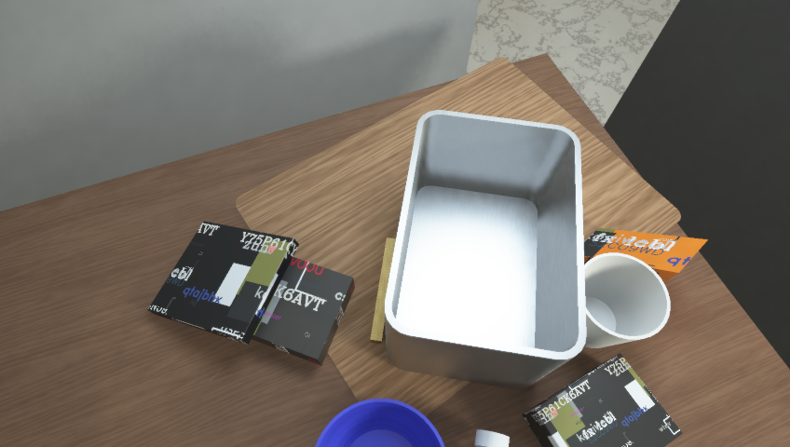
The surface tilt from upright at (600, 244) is 42°.
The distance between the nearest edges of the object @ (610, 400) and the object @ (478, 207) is 1.8 centimeters.
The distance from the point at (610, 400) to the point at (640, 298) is 10.8 centimeters.
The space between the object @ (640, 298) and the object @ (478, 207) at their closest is 1.2 centimeters.
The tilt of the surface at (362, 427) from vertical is 39°.
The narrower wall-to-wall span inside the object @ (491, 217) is 14.8 centimeters.
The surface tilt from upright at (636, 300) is 9°.
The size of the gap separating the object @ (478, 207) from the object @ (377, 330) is 0.5 centimeters.
